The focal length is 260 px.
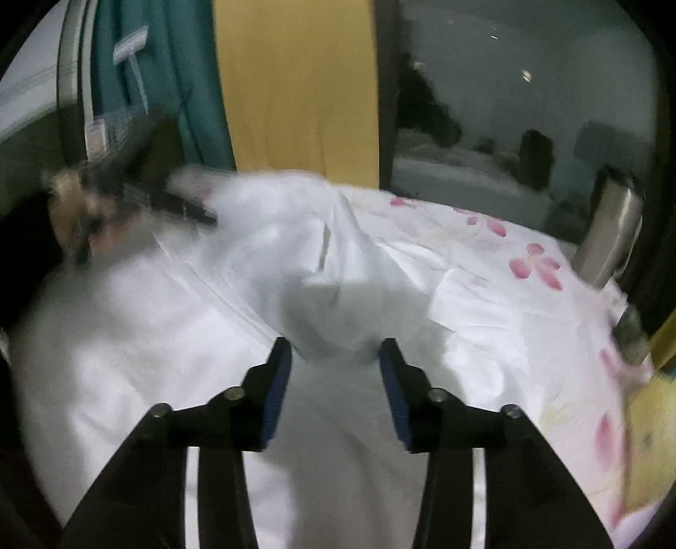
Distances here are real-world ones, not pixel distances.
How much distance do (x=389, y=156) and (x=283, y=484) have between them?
49.5cm

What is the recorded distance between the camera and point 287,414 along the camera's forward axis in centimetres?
14.4

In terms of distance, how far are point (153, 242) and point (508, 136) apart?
2.391 ft

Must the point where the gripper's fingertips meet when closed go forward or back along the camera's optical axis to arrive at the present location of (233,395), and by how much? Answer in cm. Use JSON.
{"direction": "back", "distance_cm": 5.4}

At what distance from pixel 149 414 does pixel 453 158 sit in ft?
2.083

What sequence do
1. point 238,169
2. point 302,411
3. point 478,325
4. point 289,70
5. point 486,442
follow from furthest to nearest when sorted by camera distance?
point 238,169
point 289,70
point 478,325
point 302,411
point 486,442

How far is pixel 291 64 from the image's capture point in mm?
309

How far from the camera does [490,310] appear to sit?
20.5 cm

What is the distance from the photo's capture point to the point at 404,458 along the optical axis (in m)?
0.119

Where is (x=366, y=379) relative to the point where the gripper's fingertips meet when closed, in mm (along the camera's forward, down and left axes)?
(34, 29, -19)

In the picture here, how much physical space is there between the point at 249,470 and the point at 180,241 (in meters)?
0.286

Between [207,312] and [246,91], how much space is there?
0.378m

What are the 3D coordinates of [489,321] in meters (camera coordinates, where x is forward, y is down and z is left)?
(0.196, 0.035, -0.133)

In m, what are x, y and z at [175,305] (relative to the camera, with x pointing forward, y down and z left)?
(0.216, 0.024, 0.154)

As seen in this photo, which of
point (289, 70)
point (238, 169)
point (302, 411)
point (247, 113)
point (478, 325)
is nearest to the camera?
point (302, 411)

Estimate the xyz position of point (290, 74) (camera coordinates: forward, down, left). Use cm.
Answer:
(32.4, -33.9, 7.4)

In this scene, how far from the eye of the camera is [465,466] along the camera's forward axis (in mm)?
46

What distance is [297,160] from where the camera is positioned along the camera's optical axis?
0.444m

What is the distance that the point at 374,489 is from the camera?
0.347 feet

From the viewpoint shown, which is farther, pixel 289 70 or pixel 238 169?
pixel 238 169

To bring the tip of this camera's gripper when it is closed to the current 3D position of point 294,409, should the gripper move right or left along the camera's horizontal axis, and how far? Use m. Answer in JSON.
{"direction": "left", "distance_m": 0.027}

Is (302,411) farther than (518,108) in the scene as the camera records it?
No

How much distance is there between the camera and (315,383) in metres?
0.161

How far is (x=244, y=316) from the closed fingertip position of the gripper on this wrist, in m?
0.111

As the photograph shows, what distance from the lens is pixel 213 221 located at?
0.799 feet

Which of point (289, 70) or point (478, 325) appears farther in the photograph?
point (289, 70)

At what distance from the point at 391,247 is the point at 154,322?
9.89 inches
